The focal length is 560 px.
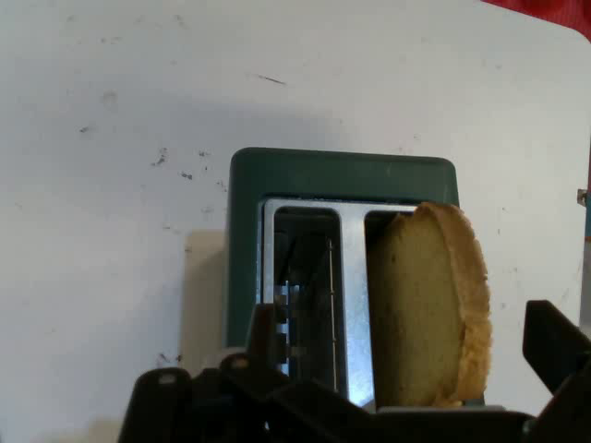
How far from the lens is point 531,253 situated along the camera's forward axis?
18.82 inches

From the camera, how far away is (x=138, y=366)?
0.402 meters

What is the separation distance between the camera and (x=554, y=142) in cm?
52.5

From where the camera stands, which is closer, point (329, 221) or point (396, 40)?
point (329, 221)

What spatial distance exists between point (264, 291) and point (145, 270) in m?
0.186

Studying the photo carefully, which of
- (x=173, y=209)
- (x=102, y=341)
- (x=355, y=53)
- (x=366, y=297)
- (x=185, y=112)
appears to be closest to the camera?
(x=366, y=297)

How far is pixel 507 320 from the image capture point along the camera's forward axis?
0.451 m

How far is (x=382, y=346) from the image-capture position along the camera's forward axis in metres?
0.301

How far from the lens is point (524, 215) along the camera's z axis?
1.613ft

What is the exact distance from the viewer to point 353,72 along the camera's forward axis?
1.730ft

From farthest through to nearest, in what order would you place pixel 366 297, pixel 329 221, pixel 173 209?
pixel 173 209
pixel 329 221
pixel 366 297

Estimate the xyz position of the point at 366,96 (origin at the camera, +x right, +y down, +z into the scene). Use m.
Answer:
(0.065, -0.116, 0.519)

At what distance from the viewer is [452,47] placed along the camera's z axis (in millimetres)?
553

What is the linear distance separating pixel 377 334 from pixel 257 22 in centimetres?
34.8

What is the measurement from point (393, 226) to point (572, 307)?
0.818 ft

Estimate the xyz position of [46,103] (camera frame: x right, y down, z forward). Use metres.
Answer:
(-0.209, -0.098, 0.473)

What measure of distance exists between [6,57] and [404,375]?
0.427 m

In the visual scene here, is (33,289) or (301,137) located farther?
(301,137)

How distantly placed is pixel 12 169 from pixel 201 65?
0.182 metres

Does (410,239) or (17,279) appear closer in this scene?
(410,239)

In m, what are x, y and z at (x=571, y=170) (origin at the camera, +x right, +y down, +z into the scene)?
(0.251, -0.046, 0.516)

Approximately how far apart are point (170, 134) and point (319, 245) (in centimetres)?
21.0

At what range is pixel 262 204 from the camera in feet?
0.955
